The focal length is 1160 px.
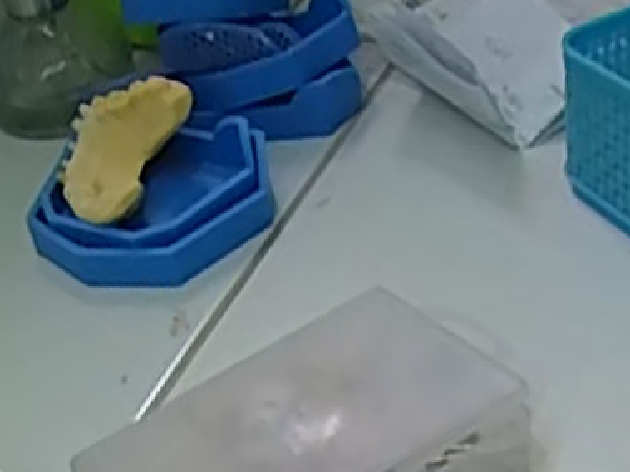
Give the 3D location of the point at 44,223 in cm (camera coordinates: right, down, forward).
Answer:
(-10.8, -0.5, 45.8)

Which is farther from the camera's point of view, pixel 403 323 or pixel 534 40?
pixel 534 40

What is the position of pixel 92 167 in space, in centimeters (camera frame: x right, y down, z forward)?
(-9.2, -2.8, 47.6)

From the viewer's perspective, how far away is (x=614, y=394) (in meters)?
0.369

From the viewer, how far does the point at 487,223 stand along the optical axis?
0.454m

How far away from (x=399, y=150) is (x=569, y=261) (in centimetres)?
10.6

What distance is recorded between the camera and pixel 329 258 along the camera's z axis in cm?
44.3

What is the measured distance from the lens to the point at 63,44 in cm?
55.9

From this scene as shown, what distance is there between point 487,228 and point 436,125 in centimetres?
8.1

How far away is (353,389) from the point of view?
341mm

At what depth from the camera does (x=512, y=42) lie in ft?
1.682

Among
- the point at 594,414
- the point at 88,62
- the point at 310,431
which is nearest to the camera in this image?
the point at 310,431

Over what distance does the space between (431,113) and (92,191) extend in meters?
0.162

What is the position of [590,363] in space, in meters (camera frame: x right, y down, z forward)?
(0.090, 0.041, 0.383)

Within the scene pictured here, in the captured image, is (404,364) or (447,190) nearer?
(404,364)

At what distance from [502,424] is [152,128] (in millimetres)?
202

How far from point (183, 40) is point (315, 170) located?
8.2cm

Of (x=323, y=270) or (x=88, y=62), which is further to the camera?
(x=88, y=62)

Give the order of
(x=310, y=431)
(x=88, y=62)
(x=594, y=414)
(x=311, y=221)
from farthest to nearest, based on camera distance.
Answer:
(x=88, y=62), (x=311, y=221), (x=594, y=414), (x=310, y=431)

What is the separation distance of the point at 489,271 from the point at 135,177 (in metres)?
0.149

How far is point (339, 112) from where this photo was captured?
519 millimetres

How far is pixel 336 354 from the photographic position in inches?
13.85

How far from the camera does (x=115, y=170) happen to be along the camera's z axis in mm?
476
